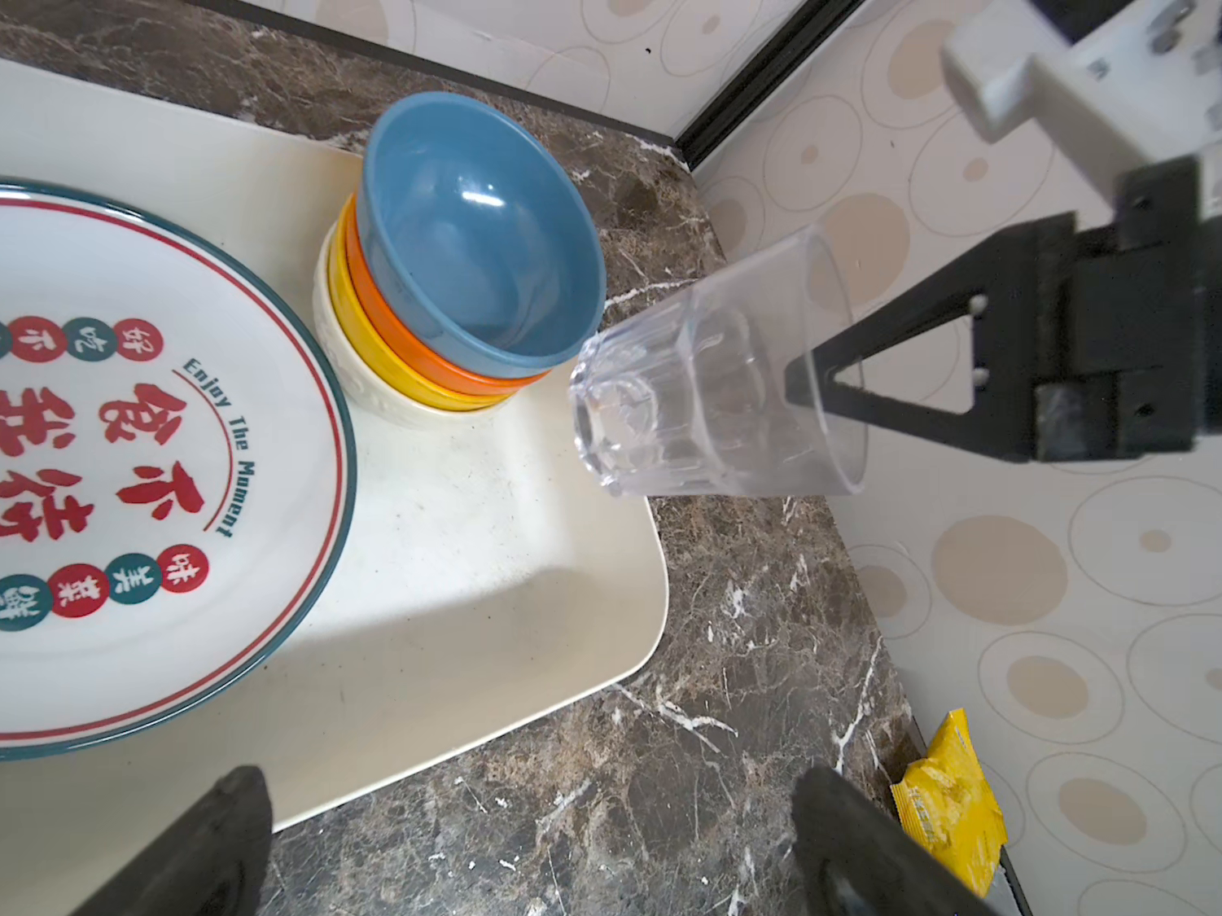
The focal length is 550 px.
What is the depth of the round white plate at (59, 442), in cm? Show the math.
Actual size ≈ 19.7 cm
Edge pixels: (56, 187), (56, 751)
Size in pixels = 751 − 187 = 564 px
Distance from the camera = focal length × actual size / size in pixels = 550 × 19.7 / 564 = 19.2 cm
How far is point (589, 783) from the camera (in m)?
0.320
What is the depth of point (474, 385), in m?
0.241
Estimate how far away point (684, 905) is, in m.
0.334
